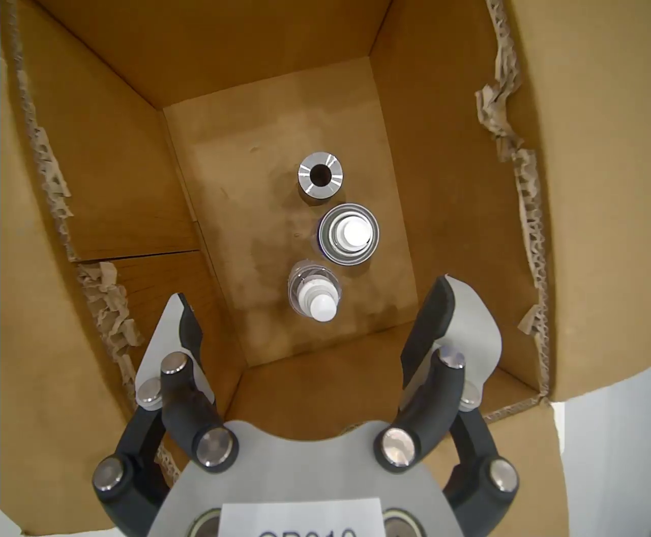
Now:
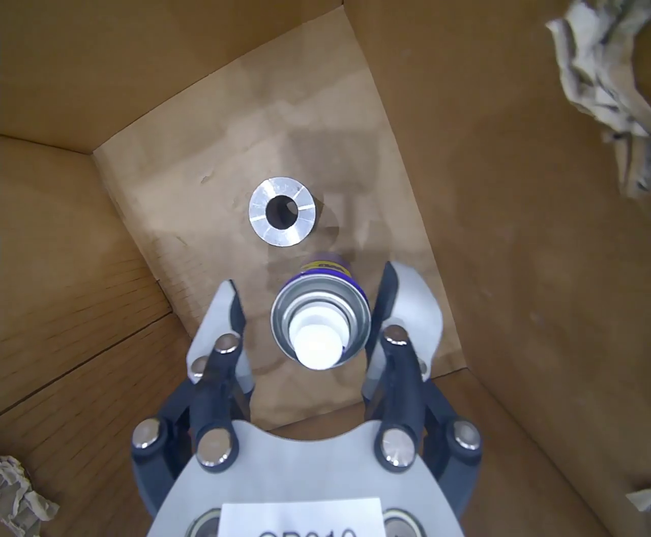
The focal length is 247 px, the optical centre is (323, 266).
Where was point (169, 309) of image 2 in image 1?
[197, 247]
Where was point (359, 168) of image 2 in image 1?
[365, 164]
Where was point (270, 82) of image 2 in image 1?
[315, 94]
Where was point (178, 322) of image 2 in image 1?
[202, 259]
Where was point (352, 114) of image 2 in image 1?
[366, 128]
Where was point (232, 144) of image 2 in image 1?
[279, 129]
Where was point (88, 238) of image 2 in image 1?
[162, 169]
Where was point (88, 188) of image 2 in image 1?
[161, 134]
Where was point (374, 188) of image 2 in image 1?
[372, 179]
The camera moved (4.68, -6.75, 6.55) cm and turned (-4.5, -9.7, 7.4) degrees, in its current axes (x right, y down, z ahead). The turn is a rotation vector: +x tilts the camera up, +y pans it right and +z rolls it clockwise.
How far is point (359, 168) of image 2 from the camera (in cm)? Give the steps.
Match in image 1: (365, 164)
Lens distortion: small
With the camera's turn undone = (365, 164) rotated by (4.5, 9.7, -7.4) degrees = (396, 128)
Parallax in y = 128 − 168 = -40 px
Pixels from centre = 128 − 266 = -138 px
Depth = (focal length × move down − pixels from centre × move ahead) ÷ parallax = (247 × (-6.75) − (-138) × 6.55) ÷ (-40) = (-1667.25 − (-903.9)) ÷ (-40) = -763.35 ÷ (-40) = 19.1 cm
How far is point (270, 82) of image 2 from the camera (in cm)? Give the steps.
Match in image 1: (315, 94)
Lens distortion: too large to triangulate
Estimated depth ≈ 17.4 cm
